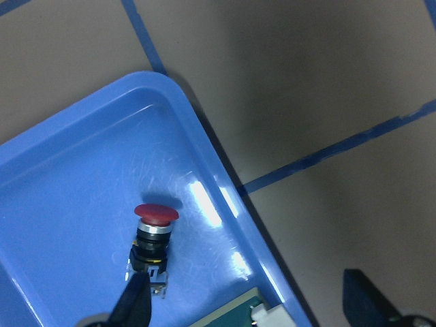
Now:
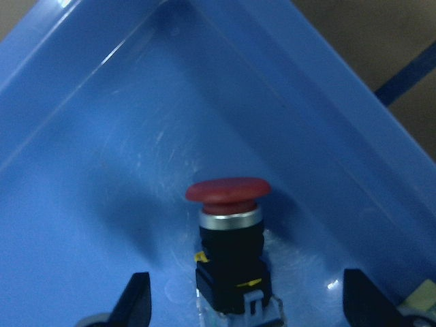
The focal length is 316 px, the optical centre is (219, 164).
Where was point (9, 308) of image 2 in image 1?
[20, 243]
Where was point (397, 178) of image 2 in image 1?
[238, 229]
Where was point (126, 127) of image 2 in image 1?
[115, 162]
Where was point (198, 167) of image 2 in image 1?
[148, 194]
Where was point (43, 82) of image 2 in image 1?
[77, 131]
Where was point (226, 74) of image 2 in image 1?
[175, 151]
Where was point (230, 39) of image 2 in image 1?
[181, 134]
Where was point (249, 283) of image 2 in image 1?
[154, 261]
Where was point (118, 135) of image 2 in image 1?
[109, 165]
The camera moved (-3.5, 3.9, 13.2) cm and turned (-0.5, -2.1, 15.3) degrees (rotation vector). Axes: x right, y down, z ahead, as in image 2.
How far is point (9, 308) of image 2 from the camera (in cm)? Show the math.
Same point in image 1: (20, 243)
Lens distortion: small
Corrected for the turn = (20, 243) rotated by (0.5, 2.1, -15.3) degrees = (63, 286)
Shift in x = 63 − 9 = 54 px
Pixels from centre = 63 − 219 = -156 px
Depth = (focal length × move right − pixels from centre × move ahead) ÷ shift = (316 × (-3.5) − (-156) × 13.2) ÷ 54 = (-1106 − (-2059.2)) ÷ 54 = 953.2 ÷ 54 = 17.7 cm
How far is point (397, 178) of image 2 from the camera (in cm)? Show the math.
Same point in image 1: (238, 229)
Lens distortion: small
Corrected for the turn = (238, 229) rotated by (0.5, 2.1, -15.3) degrees = (266, 218)
Shift in x = 266 − 397 = -131 px
Pixels from centre = 266 − 219 = 47 px
Depth = (focal length × move right − pixels from centre × move ahead) ÷ shift = (316 × (-3.5) − 47 × 13.2) ÷ (-131) = (-1106 − 620.4) ÷ (-131) = -1726.4 ÷ (-131) = 13.2 cm
